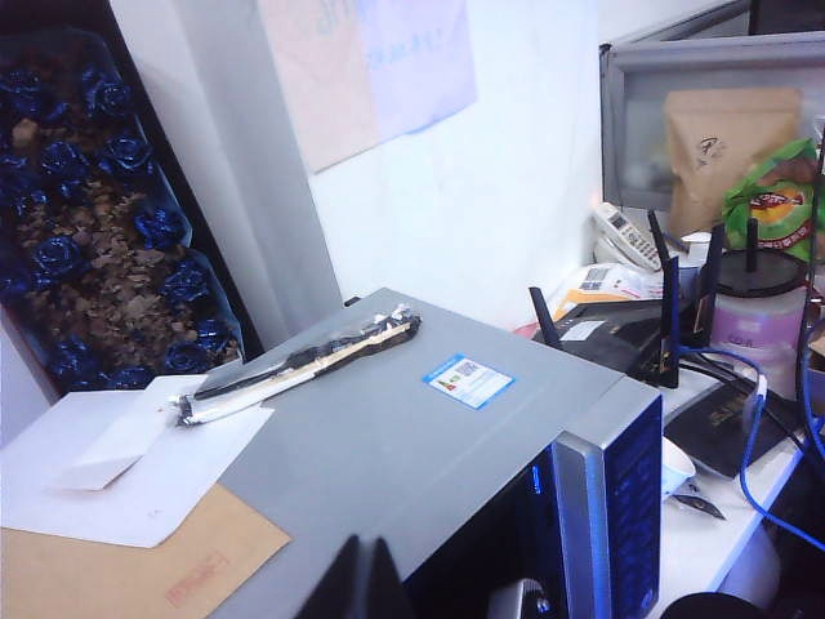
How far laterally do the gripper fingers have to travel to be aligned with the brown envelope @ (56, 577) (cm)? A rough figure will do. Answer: left by 22 cm
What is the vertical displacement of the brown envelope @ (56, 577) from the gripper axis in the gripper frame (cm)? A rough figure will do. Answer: down by 23 cm
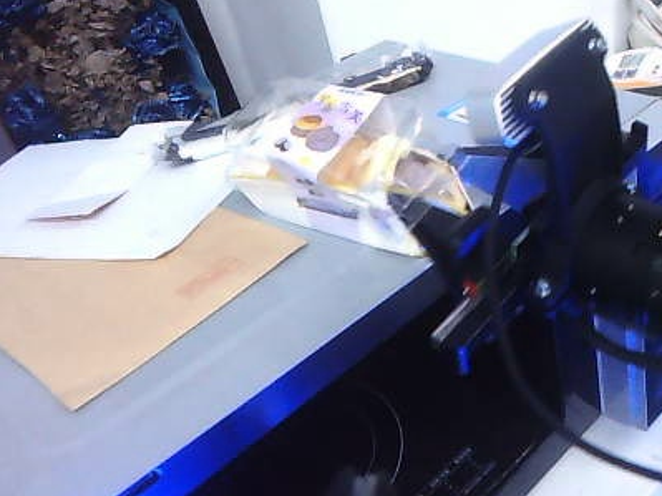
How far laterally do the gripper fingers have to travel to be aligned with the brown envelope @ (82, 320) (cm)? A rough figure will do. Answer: left by 18 cm
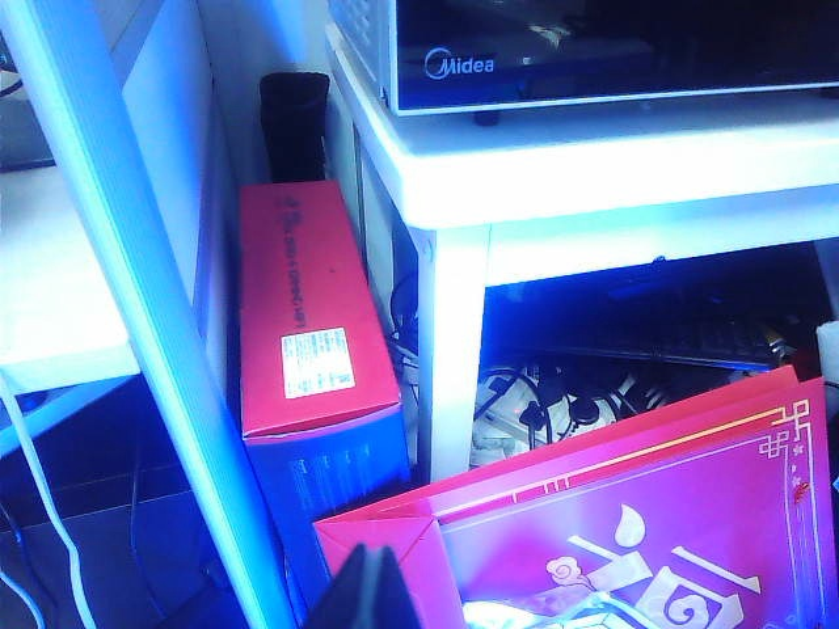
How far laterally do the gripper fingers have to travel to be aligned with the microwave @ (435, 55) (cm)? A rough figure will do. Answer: right by 1 cm
